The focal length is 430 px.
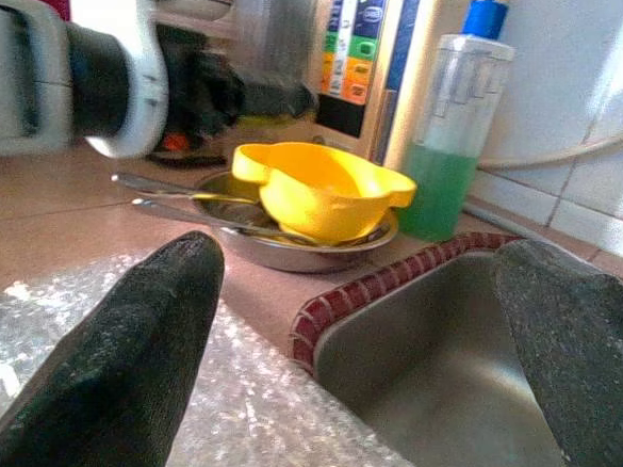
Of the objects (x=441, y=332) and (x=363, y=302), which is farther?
(x=441, y=332)

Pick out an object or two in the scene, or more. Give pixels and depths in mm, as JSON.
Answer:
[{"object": "shallow metal dish", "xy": [301, 247], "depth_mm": 282}]

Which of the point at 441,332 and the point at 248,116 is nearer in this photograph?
the point at 248,116

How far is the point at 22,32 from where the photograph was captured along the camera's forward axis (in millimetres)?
144

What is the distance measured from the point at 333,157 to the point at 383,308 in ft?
0.473

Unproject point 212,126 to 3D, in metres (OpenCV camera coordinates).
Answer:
(-0.047, -0.051, 0.203)

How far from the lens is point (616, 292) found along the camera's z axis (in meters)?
0.069

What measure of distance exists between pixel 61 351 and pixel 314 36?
426mm

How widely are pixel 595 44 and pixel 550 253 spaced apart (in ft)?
1.523

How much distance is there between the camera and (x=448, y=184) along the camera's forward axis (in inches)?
14.72

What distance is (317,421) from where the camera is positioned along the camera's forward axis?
0.169 m

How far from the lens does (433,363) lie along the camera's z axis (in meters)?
0.444

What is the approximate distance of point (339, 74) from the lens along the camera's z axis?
1.399 ft

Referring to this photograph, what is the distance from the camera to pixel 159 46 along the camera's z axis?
178 mm

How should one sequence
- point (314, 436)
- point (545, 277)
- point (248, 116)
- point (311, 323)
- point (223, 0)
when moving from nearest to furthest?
point (545, 277), point (314, 436), point (248, 116), point (311, 323), point (223, 0)

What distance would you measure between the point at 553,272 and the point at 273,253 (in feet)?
0.729

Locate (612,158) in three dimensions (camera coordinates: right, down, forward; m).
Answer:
(0.314, -0.078, 0.436)

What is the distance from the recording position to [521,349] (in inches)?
3.54
